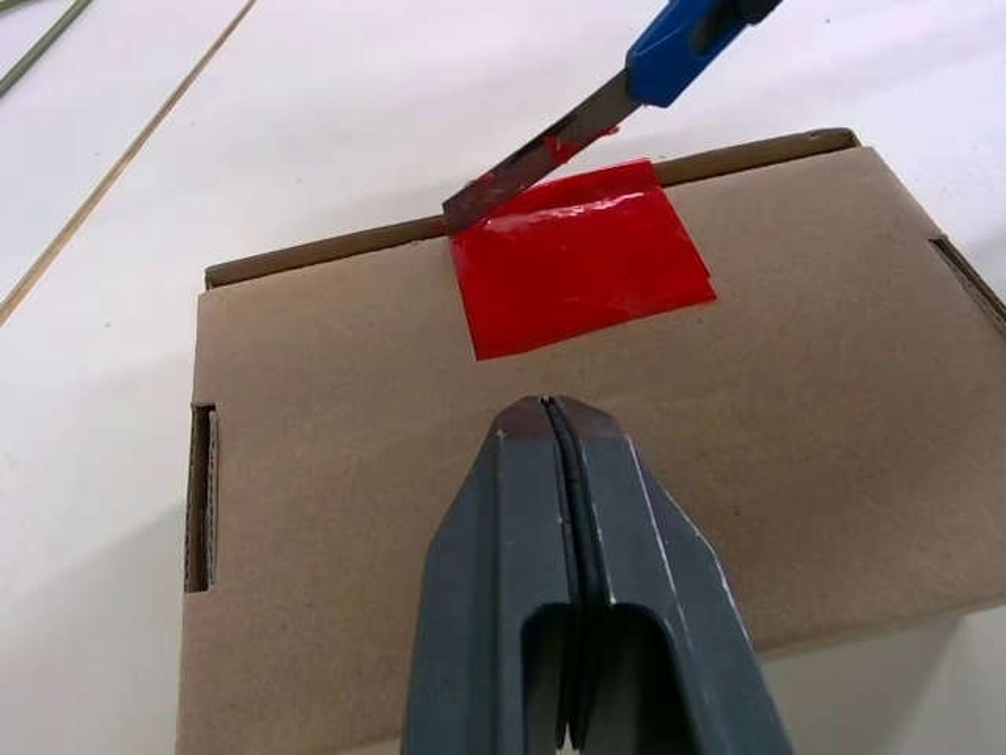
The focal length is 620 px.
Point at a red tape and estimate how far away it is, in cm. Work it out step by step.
Location: (588, 252)
Opposite edges: (460, 288), (683, 226)
Size in the image = sqrt((683 - 460)**2 + (288 - 226)**2) = 231 px
True size ~ 4.7 cm
Depth = focal length * true size / size in the image = 620 * 4.7 / 231 = 12.6 cm
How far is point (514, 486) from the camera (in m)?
0.071
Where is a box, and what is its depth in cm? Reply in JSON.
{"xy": [815, 409], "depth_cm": 10.3}
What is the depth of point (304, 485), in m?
0.104
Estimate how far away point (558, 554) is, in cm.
6.2
